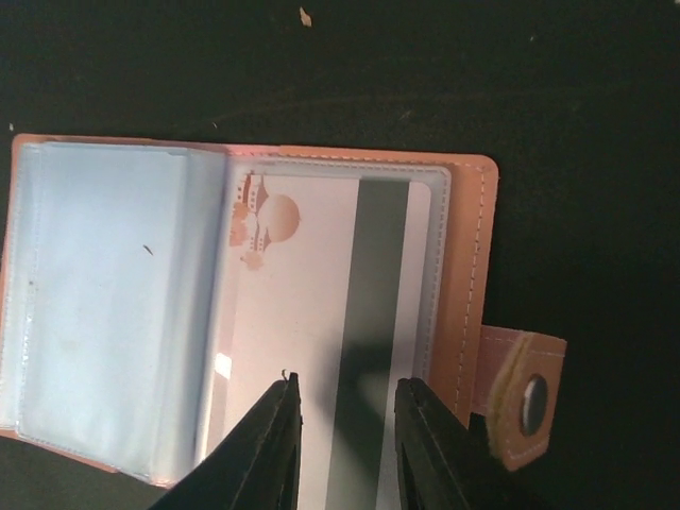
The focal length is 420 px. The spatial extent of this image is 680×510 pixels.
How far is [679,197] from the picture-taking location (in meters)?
0.091

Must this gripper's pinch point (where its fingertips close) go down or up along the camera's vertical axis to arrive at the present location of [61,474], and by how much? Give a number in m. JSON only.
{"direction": "down", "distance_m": 0.041}

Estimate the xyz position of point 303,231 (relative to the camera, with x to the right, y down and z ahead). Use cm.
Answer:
(-0.9, -0.7, 11.1)

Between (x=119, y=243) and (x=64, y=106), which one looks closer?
(x=119, y=243)

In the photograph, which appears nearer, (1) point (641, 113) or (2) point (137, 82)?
(1) point (641, 113)

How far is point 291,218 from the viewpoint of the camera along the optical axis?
0.367 ft

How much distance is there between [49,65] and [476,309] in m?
0.167

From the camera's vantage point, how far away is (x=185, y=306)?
0.118 m

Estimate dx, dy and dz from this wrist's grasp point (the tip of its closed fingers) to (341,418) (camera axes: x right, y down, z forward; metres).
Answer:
(-0.001, 0.008, 0.010)

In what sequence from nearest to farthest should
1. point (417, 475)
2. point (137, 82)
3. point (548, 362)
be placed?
point (417, 475), point (548, 362), point (137, 82)

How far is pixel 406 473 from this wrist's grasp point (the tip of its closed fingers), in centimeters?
2.0

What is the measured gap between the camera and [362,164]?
11.0cm

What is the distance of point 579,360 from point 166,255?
11.0 centimetres

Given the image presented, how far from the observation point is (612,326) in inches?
3.69

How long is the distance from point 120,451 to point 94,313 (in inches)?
1.64

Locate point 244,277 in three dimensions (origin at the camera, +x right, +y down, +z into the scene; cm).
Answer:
(-2.5, 0.6, 11.4)

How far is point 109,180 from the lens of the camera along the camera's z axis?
0.409ft

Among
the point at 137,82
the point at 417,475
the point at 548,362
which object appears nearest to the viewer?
the point at 417,475

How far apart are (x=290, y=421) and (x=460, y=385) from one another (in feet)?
0.137

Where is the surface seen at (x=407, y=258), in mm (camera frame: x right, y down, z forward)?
(18, 1, 103)

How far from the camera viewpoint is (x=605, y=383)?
0.307 ft

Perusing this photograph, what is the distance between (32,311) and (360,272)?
0.358 feet

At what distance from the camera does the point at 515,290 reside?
0.328 ft

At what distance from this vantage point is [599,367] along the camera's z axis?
9.4 centimetres

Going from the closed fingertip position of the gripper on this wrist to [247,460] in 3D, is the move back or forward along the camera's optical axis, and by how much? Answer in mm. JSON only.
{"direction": "back", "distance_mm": 37}

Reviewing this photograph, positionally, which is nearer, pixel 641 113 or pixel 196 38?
pixel 641 113

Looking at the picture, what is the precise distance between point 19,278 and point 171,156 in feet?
0.227
